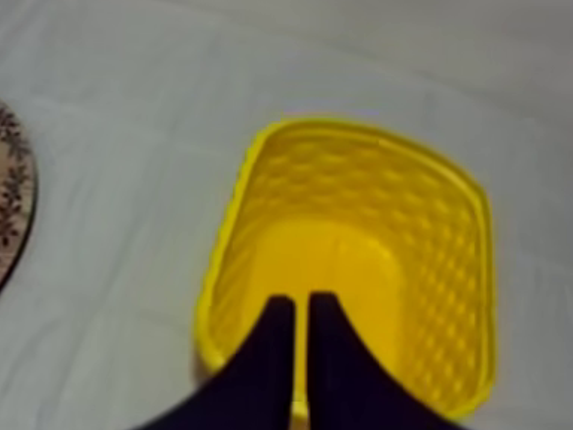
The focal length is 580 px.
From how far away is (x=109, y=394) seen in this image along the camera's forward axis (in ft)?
1.214

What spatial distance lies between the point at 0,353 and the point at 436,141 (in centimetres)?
44.1

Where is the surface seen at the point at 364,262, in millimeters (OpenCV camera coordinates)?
(64, 38, 470)

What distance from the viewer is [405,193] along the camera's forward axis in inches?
17.60

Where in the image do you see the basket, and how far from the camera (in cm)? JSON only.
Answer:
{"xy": [403, 208], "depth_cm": 45.5}

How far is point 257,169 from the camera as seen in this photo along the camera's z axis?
395mm

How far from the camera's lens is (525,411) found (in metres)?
0.421

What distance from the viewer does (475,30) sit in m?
0.571

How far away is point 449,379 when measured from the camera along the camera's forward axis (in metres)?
0.361

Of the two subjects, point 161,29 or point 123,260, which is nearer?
point 123,260

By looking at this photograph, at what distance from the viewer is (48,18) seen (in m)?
0.565

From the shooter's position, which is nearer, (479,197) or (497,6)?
(479,197)

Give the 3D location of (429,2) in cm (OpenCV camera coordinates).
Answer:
(14.6, -22.1, 56.2)

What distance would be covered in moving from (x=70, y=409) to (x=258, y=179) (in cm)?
21.0

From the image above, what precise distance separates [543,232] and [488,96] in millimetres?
177

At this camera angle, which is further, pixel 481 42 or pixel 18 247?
pixel 481 42

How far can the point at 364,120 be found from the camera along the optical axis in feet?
1.850

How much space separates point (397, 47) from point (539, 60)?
0.521 ft
